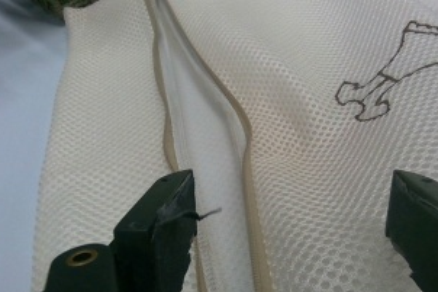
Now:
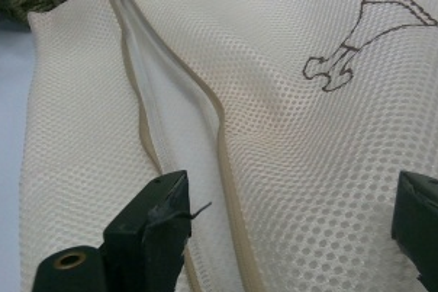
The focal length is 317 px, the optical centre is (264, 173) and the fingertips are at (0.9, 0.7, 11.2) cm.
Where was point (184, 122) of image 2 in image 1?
[210, 136]
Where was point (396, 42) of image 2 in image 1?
out of view
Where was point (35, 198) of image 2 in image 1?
[53, 200]
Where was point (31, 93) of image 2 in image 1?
[59, 90]
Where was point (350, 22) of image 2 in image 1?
[390, 50]
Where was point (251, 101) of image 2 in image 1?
[280, 122]
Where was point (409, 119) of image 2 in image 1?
out of view
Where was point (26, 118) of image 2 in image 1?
[52, 115]
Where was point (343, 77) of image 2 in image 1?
[378, 108]
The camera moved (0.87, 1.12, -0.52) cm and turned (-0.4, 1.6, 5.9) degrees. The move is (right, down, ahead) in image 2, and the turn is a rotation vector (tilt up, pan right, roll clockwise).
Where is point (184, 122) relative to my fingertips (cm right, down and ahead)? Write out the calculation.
In image 1: (210, 136)
Lens distortion: small
Without the rotation = (210, 136) rotated by (0.4, -1.6, -5.9) degrees = (197, 140)
Shift in y = 140 - 122 = 18 px
Pixels from centre = 140 - 173 = -33 px
Depth = (focal length × move down - pixels from centre × move ahead) / shift = (317 × 1.12 - (-33) × (-0.52)) / 18 = (355.04 - 17.16) / 18 = 337.88 / 18 = 18.8 cm
Right of the camera = (x - centre x) × depth / focal length = (184 - 264) × 18.8 / 317 = -4.7 cm
Down from the camera = (y - centre y) × depth / focal length = (122 - 173) × 18.8 / 317 = -3.0 cm
Offset = (right, down, depth) - fingertips = (-4.7, -3.0, 18.8) - (0.9, 0.7, 11.2) = (-5.6, -3.7, 7.6) cm
Between the fingers? no
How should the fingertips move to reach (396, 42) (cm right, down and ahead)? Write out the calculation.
In image 1: out of view, so can't triangulate
Estimated depth ≈ 16.6 cm
Right of the camera = (x - centre x) × depth / focal length = (396 - 264) × 16.6 / 317 = 6.9 cm
Down from the camera = (y - centre y) × depth / focal length = (42 - 173) × 16.6 / 317 = -6.9 cm
Offset = (right, down, depth) - fingertips = (6.9, -6.9, 16.6) - (0.9, 0.7, 11.2) = (6.0, -7.6, 5.4) cm
Between the fingers? no
